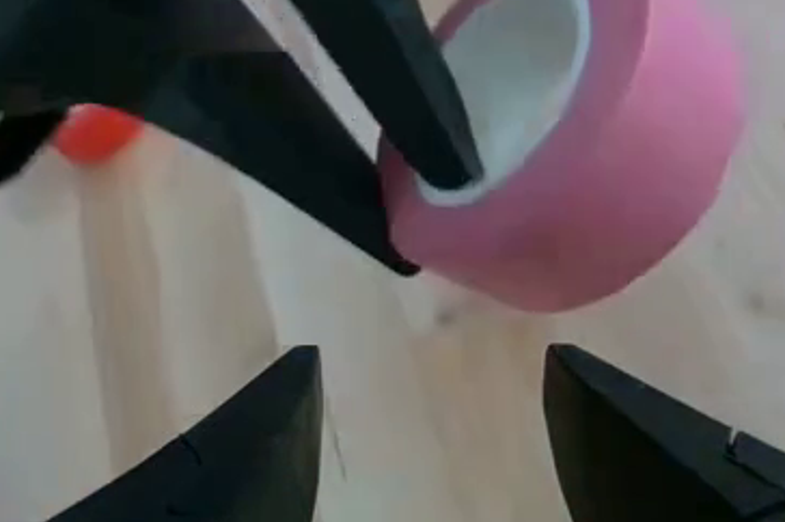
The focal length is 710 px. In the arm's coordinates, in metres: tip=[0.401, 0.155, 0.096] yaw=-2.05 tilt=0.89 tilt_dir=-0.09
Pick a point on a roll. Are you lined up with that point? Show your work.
Roll: at (591, 117)
Going straight down, the gripper lands at: (580, 479)
Error right in the image ≈ 0.028 m
Error up in the image ≈ 0.031 m
Image right, in the arm's axes = (cos(yaw), sin(yaw)) = (cos(-2.05), sin(-2.05)) = (-0.461, -0.887)
Image up, in the arm's axes = (-sin(yaw), cos(yaw)) = (0.887, -0.461)
Move = error right · image right + error up · image up = 0.028 · (-0.461, -0.887) + 0.031 · (0.887, -0.461) = (0.015, -0.039) m
Target = tip + move = (0.401, 0.155) + (0.015, -0.039) = (0.416, 0.116) m
Length of the move = √(0.015² + (-0.039)²) = 0.042 m
Lined up (within 0.02 m)? 0.042 ≥ 0.02, so no
